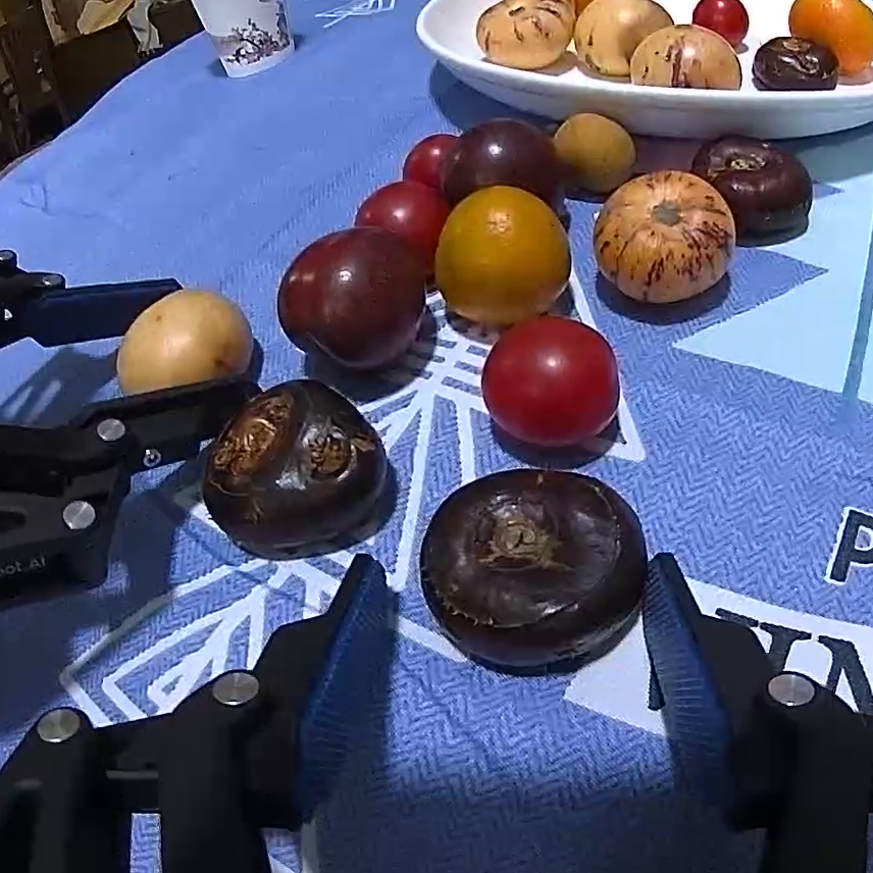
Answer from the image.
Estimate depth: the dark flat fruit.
roughly 11.2 cm

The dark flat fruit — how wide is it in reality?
roughly 4.3 cm

